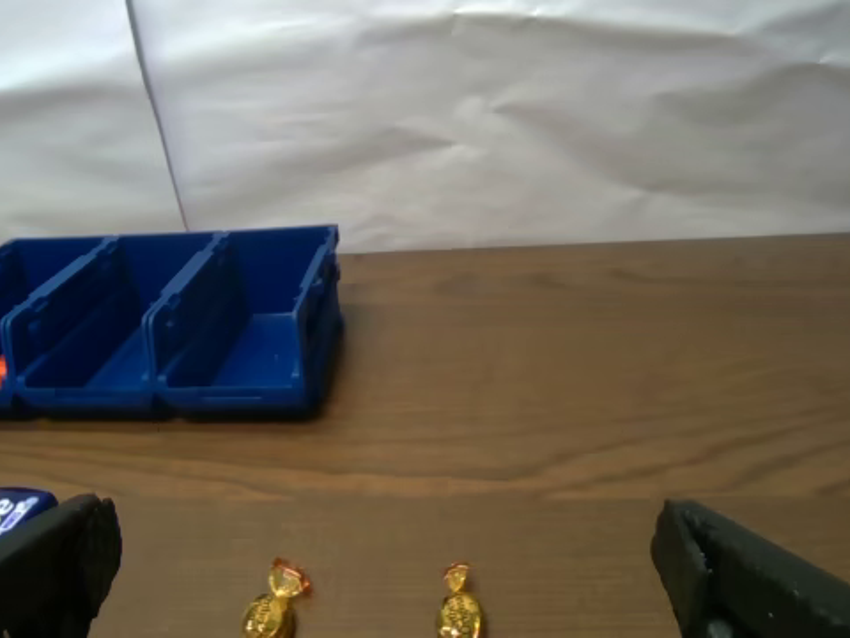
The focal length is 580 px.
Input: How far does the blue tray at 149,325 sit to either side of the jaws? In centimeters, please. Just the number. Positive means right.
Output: -15.7
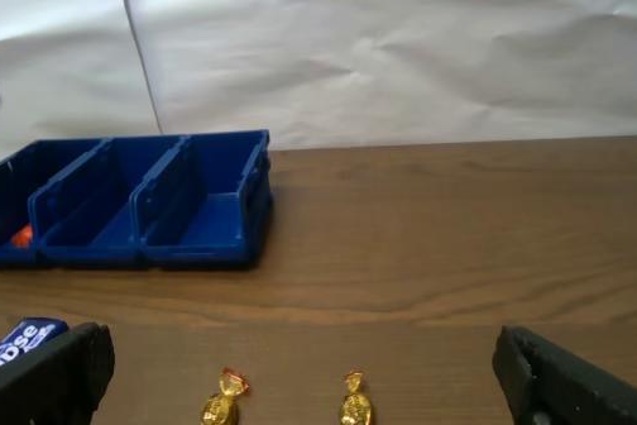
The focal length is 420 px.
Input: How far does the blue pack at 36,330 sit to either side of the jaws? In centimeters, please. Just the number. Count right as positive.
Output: -20.7
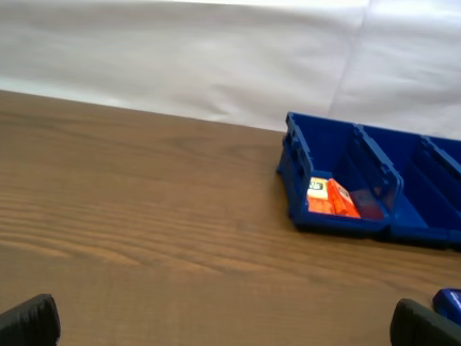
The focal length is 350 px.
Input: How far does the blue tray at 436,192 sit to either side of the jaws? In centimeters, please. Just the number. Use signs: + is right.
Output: +25.3
